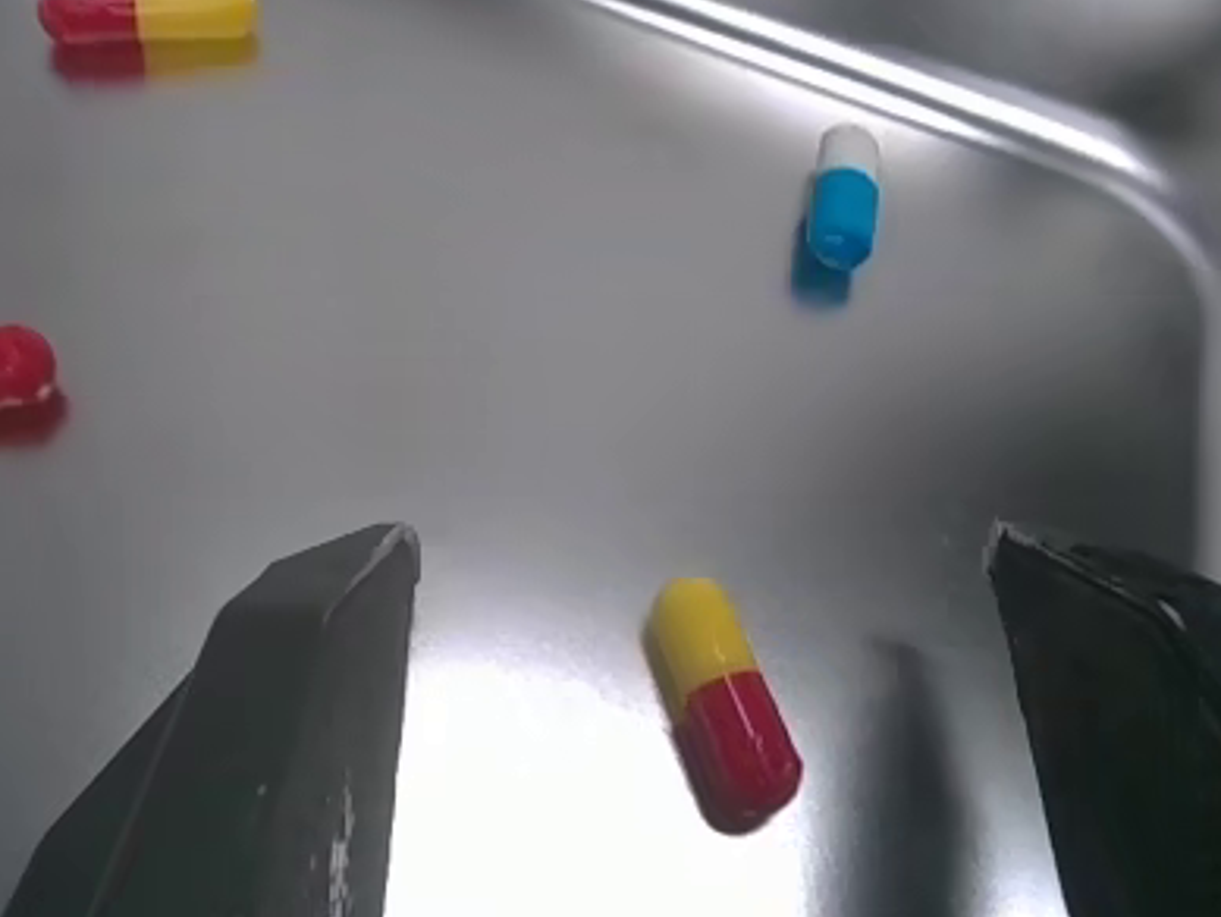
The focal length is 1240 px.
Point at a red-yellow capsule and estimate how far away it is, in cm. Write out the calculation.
Location: (726, 714)
Endpoints: (672, 586), (765, 819)
Span in the image = sqrt((765 - 672)^2 + (819 - 586)^2) = 251 px
True span: about 2.1 cm
Depth = focal length * true span / span in the image = 1240 * 2.1 / 251 = 10.4 cm
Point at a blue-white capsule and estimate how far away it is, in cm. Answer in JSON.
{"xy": [852, 161], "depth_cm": 14.0}
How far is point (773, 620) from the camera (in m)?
0.11
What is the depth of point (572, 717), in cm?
10.5
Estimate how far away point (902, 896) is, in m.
0.10
